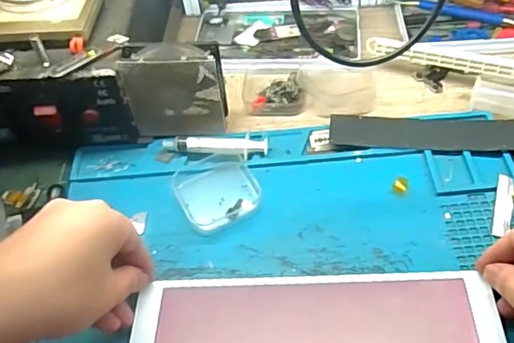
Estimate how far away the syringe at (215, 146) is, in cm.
45.8
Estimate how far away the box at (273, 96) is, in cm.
51.3
